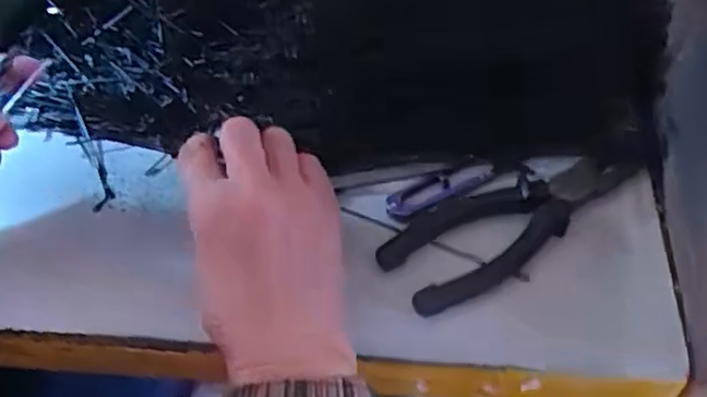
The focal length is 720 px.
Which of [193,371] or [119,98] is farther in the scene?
[119,98]

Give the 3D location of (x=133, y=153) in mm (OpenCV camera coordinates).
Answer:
(-141, -29, 462)

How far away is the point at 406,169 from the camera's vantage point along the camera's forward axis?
430 millimetres

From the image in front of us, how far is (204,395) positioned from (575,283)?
820mm

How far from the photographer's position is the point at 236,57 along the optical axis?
1.551ft

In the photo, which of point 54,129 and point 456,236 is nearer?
point 456,236

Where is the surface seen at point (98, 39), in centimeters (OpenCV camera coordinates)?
(-18.1, -11.3, 51.1)

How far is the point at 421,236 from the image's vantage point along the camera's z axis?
0.402 m

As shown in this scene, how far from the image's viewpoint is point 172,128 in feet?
1.512

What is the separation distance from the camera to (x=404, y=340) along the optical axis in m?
0.363

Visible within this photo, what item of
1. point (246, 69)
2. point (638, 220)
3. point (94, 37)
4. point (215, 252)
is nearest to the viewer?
point (215, 252)

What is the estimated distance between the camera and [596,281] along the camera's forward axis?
383mm

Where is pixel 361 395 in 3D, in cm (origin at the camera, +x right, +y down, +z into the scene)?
(0.4, 8.7, 31.8)

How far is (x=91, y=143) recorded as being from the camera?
0.461m

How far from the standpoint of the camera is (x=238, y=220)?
12.39 inches

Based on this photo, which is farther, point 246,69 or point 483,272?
point 246,69

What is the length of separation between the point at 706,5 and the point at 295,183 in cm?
24.6

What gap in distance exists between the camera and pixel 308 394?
0.304 metres

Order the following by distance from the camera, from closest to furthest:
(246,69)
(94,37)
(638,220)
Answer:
(638,220) → (246,69) → (94,37)

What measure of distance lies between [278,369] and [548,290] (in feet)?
0.495

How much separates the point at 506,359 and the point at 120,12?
1.198ft

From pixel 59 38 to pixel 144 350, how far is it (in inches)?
10.33

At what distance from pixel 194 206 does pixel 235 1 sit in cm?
22.1
